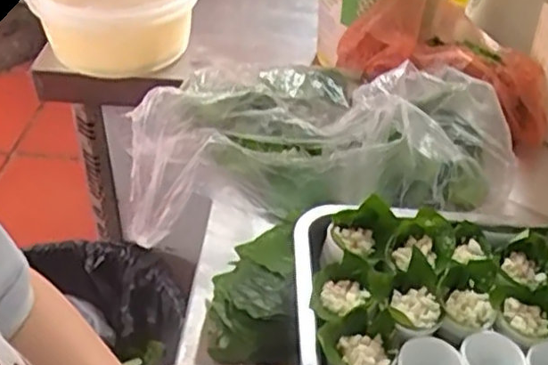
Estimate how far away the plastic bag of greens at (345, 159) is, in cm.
67.9
